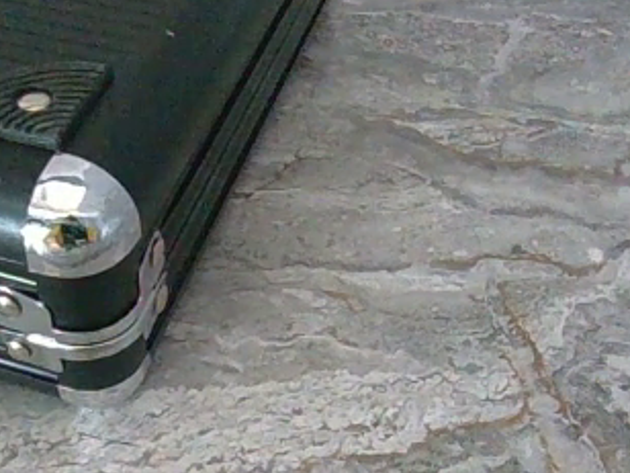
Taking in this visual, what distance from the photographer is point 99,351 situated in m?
0.153

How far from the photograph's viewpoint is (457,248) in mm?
225

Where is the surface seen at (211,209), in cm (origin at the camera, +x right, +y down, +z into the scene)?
(-2.6, -0.6, 20.3)

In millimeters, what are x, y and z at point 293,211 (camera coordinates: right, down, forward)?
(-7, -6, 228)

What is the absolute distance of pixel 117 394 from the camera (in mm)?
168

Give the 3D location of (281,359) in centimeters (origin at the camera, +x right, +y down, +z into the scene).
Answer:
(-0.8, 3.0, 19.1)

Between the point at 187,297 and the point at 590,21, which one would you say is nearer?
the point at 187,297

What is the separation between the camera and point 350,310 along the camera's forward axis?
8.05 inches

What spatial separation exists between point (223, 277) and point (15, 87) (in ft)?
0.256

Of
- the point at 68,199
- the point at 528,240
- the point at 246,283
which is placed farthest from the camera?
the point at 528,240

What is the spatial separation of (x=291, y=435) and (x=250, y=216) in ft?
0.234

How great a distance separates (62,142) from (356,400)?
3.53 inches

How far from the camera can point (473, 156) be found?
0.835ft

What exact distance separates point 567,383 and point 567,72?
0.135 m

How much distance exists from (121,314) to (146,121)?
0.121 feet

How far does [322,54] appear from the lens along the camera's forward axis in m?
0.286

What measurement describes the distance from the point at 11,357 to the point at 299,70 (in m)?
0.154

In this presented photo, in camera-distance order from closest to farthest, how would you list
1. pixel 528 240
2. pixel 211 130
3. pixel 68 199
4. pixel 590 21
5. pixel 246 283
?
pixel 68 199, pixel 211 130, pixel 246 283, pixel 528 240, pixel 590 21

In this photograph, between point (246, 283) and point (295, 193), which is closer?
point (246, 283)

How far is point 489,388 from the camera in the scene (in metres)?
0.192

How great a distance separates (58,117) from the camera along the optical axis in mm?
142

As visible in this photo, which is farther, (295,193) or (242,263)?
(295,193)

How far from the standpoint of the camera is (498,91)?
281mm
